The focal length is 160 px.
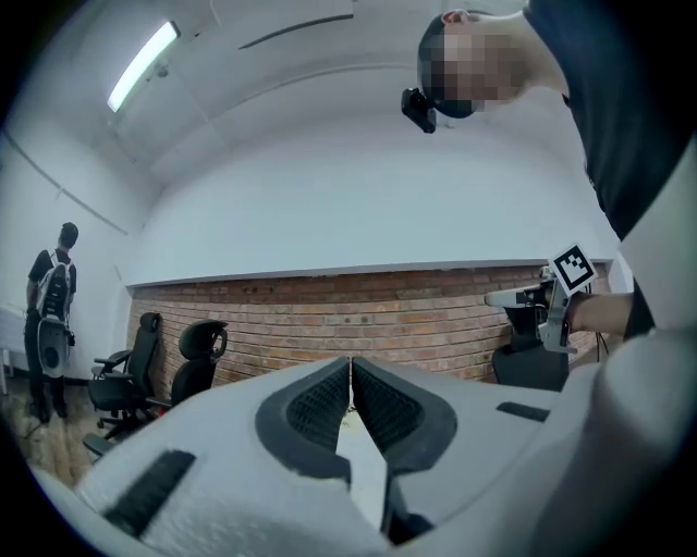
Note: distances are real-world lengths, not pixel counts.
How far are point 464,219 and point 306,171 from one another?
1.05 m

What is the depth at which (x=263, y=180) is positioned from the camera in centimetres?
109.4

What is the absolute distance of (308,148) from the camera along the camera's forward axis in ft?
3.76

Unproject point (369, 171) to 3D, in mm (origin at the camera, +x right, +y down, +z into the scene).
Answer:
(143, -675, 928)

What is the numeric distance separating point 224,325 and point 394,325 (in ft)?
2.65

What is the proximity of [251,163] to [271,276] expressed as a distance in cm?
125.5

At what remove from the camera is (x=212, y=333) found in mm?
574

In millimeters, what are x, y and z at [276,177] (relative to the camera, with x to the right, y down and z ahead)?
(-536, -754, 1068)

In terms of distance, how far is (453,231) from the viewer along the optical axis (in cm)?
71.6

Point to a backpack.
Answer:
(49, 312)

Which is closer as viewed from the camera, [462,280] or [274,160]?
[462,280]

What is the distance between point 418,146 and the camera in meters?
0.97

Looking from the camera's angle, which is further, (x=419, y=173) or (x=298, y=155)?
(x=298, y=155)

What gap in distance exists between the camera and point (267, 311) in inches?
35.12

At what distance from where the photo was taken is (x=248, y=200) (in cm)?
103.9

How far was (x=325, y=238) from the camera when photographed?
80.9cm

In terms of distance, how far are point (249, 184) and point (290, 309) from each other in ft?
3.54

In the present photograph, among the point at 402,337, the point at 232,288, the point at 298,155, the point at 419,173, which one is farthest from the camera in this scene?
the point at 298,155
